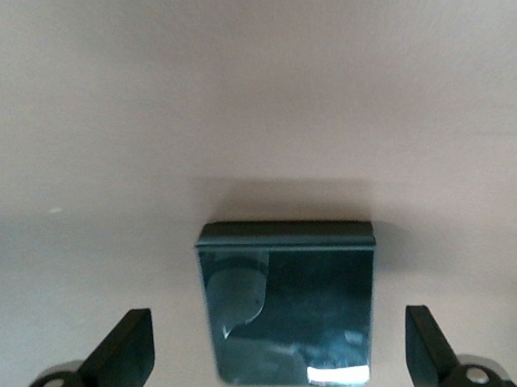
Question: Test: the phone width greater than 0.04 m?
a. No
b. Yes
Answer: b

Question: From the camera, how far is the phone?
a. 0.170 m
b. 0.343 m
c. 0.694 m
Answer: a

